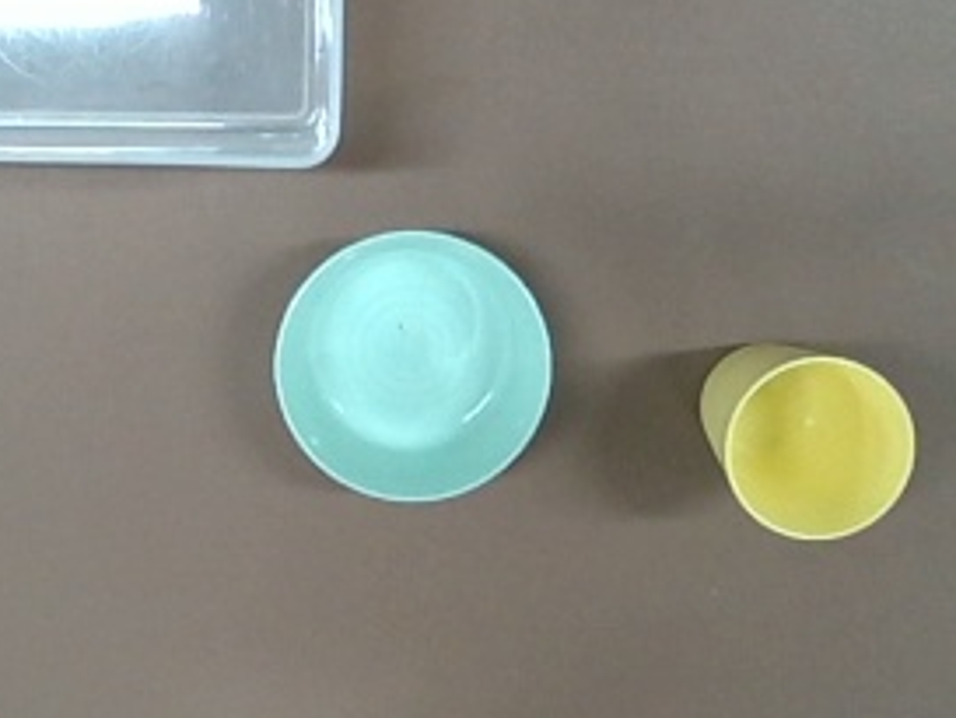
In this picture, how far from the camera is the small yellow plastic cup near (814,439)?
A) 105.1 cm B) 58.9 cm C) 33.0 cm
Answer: B)
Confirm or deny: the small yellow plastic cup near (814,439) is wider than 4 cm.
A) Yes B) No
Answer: A)
